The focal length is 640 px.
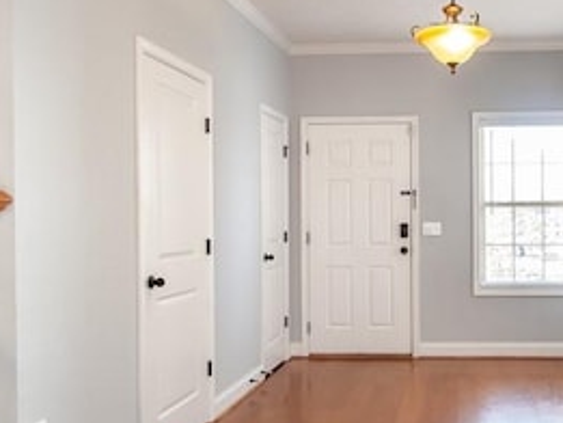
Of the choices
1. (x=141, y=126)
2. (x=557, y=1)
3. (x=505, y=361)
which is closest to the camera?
(x=141, y=126)

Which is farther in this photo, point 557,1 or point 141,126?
point 557,1

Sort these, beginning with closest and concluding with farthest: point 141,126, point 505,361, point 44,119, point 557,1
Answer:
point 44,119 → point 141,126 → point 557,1 → point 505,361

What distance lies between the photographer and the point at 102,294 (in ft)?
9.60

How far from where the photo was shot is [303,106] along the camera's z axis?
18.6ft

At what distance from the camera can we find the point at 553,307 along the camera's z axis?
199 inches

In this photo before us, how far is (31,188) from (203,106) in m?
1.55

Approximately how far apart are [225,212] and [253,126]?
0.83m

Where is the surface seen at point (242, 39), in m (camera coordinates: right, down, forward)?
(-0.23, -1.17, 4.57)

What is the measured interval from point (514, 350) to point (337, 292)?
1.60 meters

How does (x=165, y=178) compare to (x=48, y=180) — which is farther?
(x=165, y=178)

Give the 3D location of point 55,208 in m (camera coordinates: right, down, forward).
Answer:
(-0.81, -0.01, 2.66)

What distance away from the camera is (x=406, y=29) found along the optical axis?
5.01 metres

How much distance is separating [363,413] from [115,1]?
2.63 meters

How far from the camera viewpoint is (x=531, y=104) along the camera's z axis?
16.7ft

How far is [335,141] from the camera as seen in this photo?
5596 millimetres

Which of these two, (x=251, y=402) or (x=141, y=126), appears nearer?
(x=141, y=126)

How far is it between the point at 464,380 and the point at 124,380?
8.28ft

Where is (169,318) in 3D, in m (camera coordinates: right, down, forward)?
(-0.53, 0.55, 3.50)

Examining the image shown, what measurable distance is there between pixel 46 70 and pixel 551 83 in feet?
13.0

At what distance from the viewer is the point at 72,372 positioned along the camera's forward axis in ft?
8.98

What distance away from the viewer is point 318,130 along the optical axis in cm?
563

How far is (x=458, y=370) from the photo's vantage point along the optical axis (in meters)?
4.87
